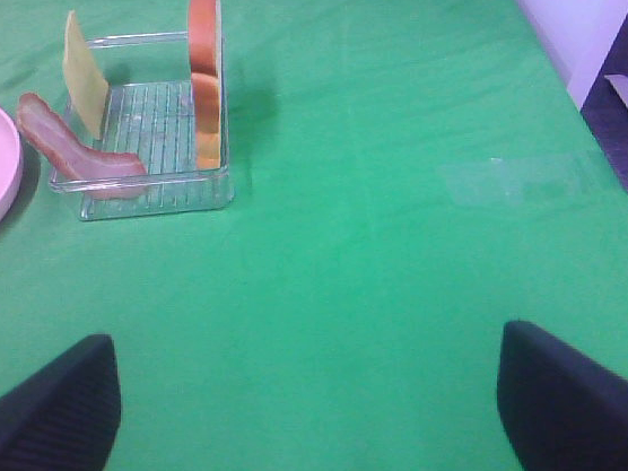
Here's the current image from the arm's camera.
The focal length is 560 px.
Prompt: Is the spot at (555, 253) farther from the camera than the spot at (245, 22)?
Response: Nope.

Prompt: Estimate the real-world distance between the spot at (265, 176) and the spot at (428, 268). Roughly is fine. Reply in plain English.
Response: approx 156 mm

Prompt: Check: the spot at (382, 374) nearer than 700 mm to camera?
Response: Yep.

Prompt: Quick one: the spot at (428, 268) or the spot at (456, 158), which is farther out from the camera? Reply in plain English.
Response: The spot at (456, 158), it's more distant.

